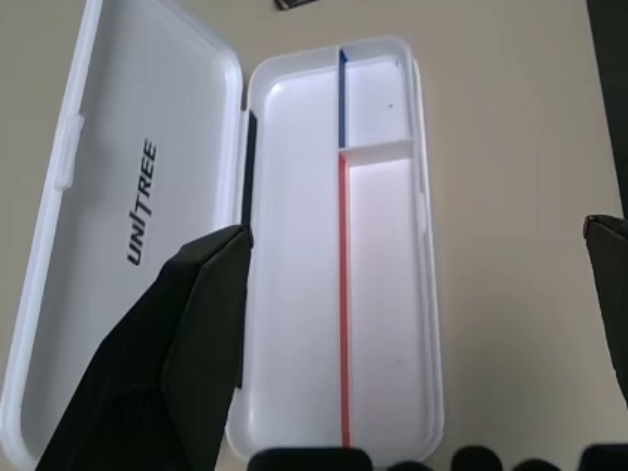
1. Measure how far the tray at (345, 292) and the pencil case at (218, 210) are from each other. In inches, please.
2.8 inches
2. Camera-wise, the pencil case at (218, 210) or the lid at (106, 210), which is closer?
the lid
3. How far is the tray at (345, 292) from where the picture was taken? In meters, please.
0.257 meters
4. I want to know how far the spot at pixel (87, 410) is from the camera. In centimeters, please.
7.8 centimeters
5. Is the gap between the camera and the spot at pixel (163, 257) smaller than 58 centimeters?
yes
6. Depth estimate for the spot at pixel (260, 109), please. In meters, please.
0.308 meters
